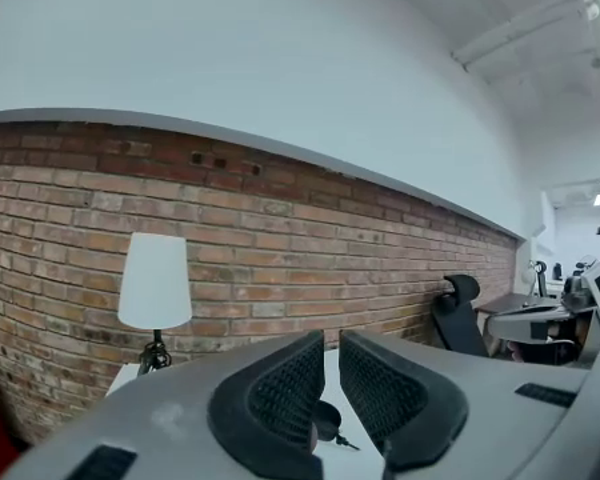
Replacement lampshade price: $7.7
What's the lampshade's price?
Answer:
$7.7
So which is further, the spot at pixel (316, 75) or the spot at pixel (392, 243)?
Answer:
The spot at pixel (392, 243).
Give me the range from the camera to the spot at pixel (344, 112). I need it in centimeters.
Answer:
Roughly 59.6 centimetres.
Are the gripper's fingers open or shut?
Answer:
Slightly open
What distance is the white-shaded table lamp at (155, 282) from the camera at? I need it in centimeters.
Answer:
Roughly 34.3 centimetres.
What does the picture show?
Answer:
A gripper's two dark textured fingers are in front of a pale surface, with a table lamp, a brick wall and an office area beyond.
